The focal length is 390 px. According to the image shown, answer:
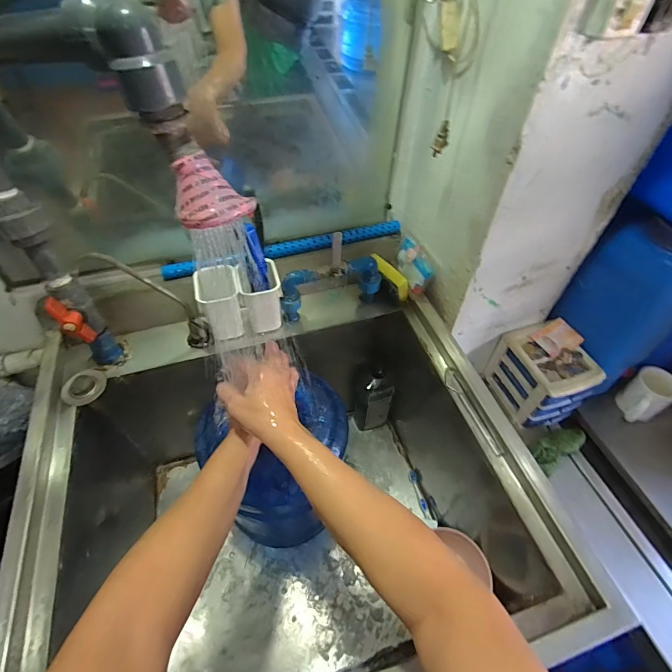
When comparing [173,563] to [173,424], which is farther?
[173,424]

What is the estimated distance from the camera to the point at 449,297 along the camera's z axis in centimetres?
75.8

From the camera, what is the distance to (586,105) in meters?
0.480

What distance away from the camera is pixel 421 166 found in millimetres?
729

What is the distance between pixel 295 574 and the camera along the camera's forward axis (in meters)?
0.849

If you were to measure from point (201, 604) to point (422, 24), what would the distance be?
1127 millimetres

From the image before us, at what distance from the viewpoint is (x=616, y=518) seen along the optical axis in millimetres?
771

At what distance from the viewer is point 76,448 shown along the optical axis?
0.623 meters

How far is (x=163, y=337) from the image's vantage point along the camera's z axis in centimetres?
75.7

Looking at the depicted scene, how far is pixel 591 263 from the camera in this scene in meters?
0.791

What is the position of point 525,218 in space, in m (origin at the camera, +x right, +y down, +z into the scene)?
(0.292, -0.181, 0.600)

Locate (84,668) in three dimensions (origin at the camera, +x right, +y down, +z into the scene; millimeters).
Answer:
(-177, 234, 275)

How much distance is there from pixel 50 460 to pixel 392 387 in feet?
2.194

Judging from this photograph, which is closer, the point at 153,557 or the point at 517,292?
the point at 153,557

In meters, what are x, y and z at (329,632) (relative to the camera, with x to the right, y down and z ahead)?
(-0.014, 0.605, 0.794)

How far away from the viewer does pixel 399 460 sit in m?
1.014

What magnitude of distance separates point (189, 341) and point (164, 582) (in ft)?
1.537

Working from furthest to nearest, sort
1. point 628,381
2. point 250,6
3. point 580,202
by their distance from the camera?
point 250,6 → point 628,381 → point 580,202

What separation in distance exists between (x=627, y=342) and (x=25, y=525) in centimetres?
107.1

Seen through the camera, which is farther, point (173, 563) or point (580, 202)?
point (580, 202)

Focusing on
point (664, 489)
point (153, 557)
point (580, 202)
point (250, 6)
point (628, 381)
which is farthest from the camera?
point (250, 6)

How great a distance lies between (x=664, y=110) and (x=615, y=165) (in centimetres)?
7.9

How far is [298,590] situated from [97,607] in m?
0.616
